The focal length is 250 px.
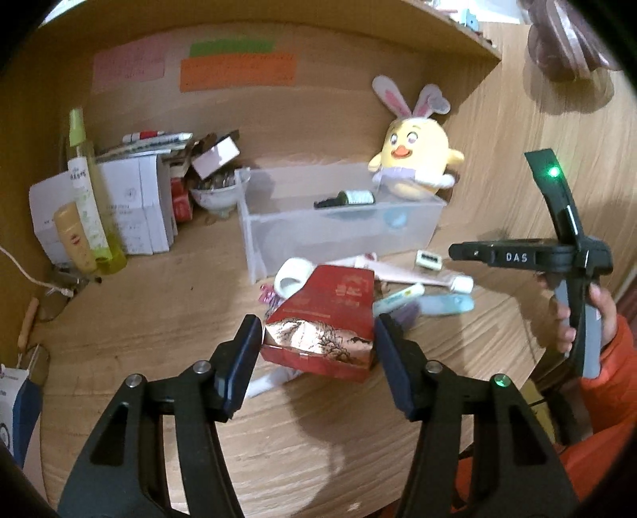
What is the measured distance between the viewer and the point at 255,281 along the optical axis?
0.255 meters

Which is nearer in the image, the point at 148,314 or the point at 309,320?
the point at 309,320

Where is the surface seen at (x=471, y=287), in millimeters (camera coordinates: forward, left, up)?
(244, -179, -34)

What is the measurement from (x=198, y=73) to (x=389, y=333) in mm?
458

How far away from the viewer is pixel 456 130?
1.358 feet

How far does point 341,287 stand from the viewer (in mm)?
170

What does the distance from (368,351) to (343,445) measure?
0.086 metres

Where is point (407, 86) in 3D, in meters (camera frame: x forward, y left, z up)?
(0.444, -0.211, 0.401)

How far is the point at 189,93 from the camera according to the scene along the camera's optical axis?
0.306m

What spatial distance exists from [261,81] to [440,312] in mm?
451

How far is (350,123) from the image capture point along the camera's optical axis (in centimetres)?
46.1

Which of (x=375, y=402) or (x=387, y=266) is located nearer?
(x=375, y=402)

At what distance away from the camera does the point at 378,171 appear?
0.413 m

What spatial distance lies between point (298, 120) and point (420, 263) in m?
0.345

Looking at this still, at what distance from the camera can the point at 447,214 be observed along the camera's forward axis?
17.60 inches

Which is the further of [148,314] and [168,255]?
[168,255]

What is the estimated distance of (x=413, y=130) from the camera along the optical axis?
1.320 ft

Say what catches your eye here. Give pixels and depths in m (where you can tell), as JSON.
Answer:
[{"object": "wooden desk", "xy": [119, 318], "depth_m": 0.189}, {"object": "red tea packet", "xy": [327, 318], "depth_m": 0.121}, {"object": "tall green spray bottle", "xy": [90, 191]}, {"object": "small bowl", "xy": [217, 195], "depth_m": 0.338}]
